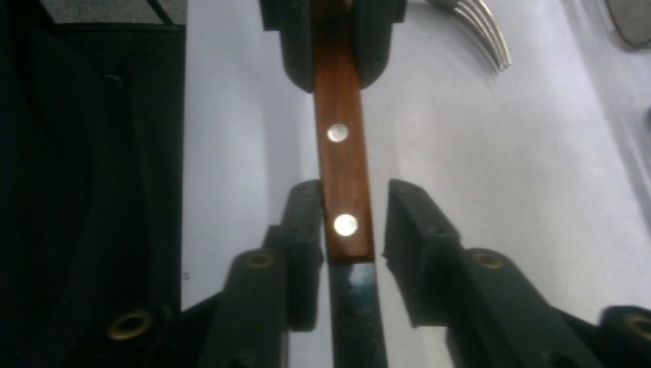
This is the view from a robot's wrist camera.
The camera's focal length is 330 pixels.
Seen from the camera, the surface at (475,22) lies at a depth of 183 mm.
The distance of the surface at (280,155) from the surface at (475,22) is about 132 mm.
The z-distance from the camera to the surface at (80,272) is 152 mm.
From the viewpoint of this photo, the surface at (426,229) is 73 mm away.
Of the surface at (89,95) and the surface at (367,109), nearest the camera position is the surface at (367,109).
